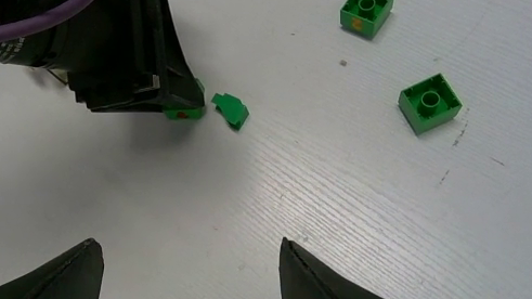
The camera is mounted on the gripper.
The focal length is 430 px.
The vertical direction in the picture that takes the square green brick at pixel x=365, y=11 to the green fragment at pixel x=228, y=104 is down.
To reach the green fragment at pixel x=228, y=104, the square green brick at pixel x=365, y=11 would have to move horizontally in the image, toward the left.
